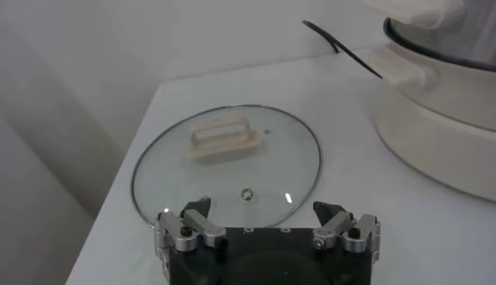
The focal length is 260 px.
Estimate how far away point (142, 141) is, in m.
0.452
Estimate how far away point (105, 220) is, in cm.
33.1
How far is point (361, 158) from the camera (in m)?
0.349
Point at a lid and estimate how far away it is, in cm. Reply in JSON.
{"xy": [236, 156], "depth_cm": 37.9}
